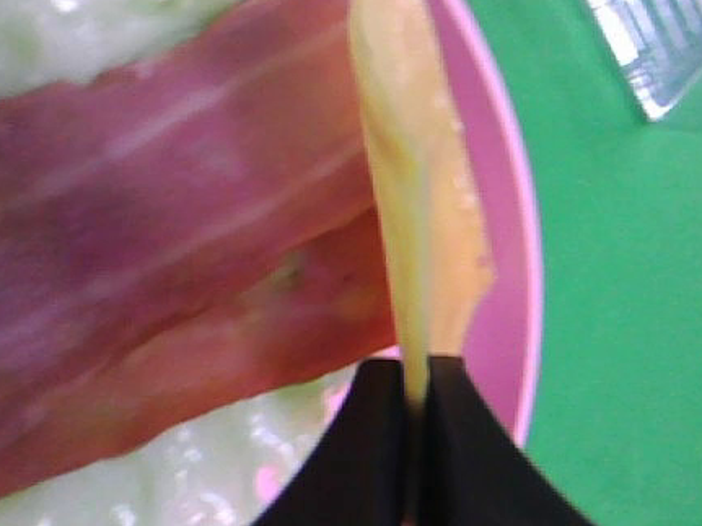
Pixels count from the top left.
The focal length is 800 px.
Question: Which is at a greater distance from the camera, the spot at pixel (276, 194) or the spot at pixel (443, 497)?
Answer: The spot at pixel (276, 194).

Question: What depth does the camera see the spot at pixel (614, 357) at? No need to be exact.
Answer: 10 in.

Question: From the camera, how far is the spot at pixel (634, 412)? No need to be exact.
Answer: 10 in.

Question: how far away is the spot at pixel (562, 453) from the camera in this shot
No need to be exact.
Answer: 10 in.

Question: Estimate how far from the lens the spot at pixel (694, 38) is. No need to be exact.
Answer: 9 in.

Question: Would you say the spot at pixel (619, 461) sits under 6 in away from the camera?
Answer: No.

